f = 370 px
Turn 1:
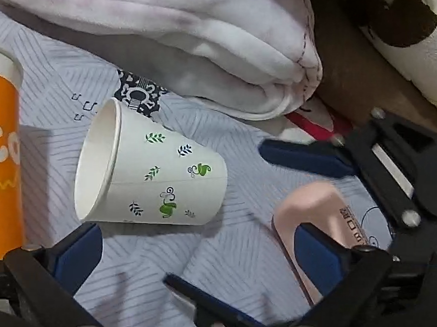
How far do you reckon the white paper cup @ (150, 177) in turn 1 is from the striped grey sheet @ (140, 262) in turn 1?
Straight line: 0.060 meters.
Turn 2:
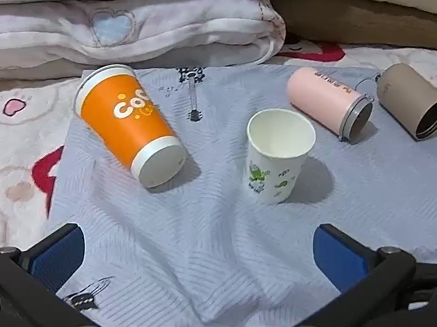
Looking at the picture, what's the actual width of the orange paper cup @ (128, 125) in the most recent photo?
Close to 0.068 meters.
